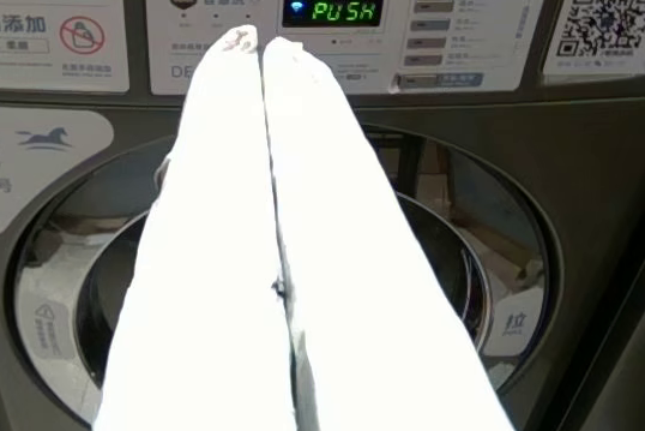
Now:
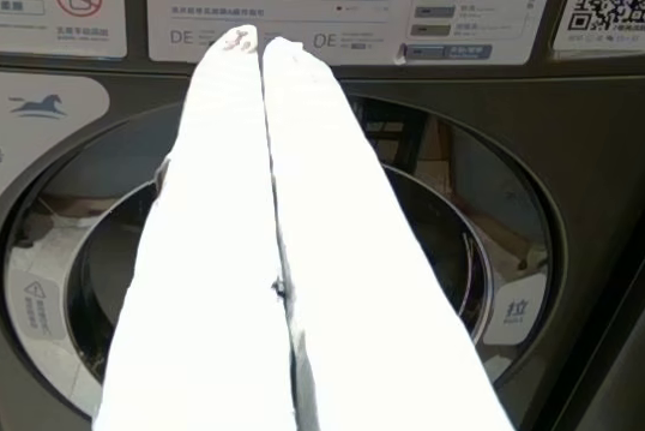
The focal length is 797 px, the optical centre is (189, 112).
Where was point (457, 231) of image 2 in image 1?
[455, 247]
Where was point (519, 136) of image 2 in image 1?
[512, 157]
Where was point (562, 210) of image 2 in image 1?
[557, 226]
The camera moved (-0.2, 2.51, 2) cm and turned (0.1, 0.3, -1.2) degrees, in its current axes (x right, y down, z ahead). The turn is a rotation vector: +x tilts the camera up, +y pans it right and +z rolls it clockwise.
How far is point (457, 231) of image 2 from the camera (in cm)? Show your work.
Match in image 1: (455, 247)
Lens distortion: small
Without the rotation = (455, 247) rotated by (-0.1, -0.3, 1.2) degrees = (448, 254)
Parallax in y = 254 - 231 = 23 px
Pixels from centre = 254 - 112 = 142 px
Depth = (focal length * move down - pixels from centre * move ahead) / parallax = (797 * 2.51 - 142 * 2) / 23 = (2000.47 - 284) / 23 = 1716.47 / 23 = 74.6 cm
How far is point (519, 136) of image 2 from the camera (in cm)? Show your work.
Match in image 1: (512, 157)
Lens distortion: small
Without the rotation = (512, 157) rotated by (-0.1, -0.3, 1.2) degrees = (506, 165)
Parallax in y = 165 - 136 = 29 px
Pixels from centre = 165 - 112 = 53 px
Depth = (focal length * move down - pixels from centre * move ahead) / parallax = (797 * 2.51 - 53 * 2) / 29 = (2000.47 - 106) / 29 = 1894.47 / 29 = 65.3 cm
